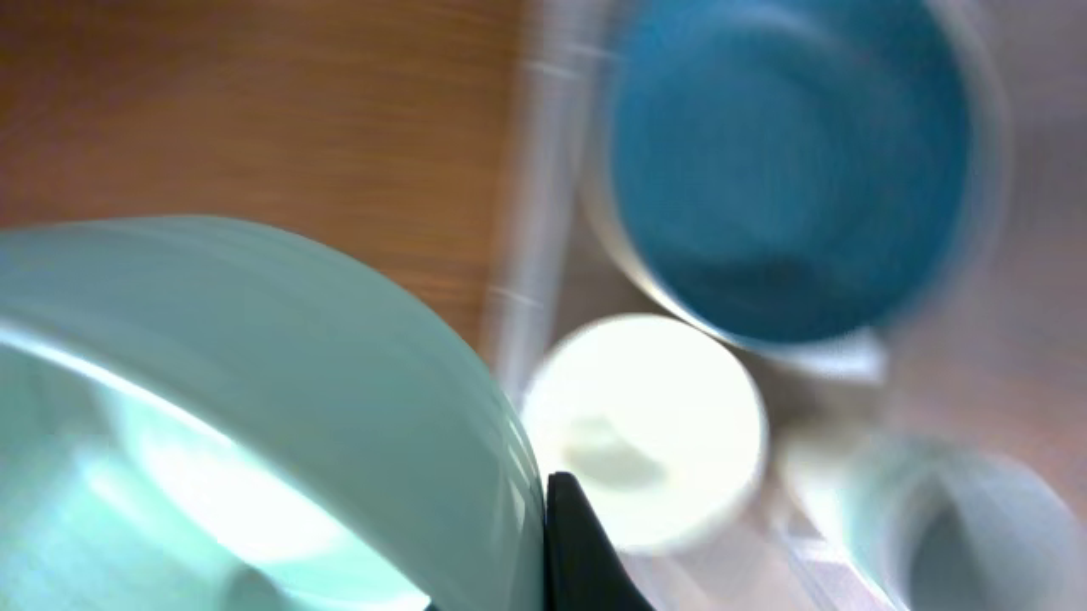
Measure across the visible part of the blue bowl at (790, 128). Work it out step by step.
Physical size ≈ 17.7 cm
Edges: (610, 172), (968, 172)
Size in pixels = 968 - 610 = 358 px
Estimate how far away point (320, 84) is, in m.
0.32
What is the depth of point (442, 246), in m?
0.33
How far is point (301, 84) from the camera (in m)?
0.32
